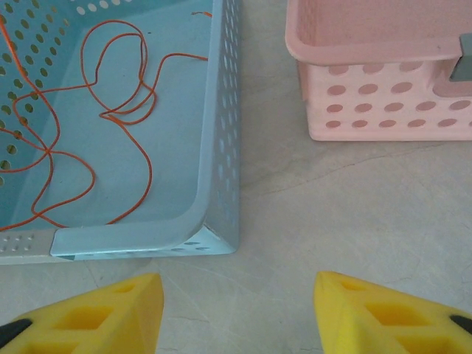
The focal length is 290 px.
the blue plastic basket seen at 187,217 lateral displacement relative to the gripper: left: 1.7cm
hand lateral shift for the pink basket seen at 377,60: right: 5.6cm
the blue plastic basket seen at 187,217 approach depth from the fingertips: 1.8cm
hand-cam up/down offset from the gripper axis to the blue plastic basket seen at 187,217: up: 1.5cm
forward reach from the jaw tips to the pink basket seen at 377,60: 5.5cm
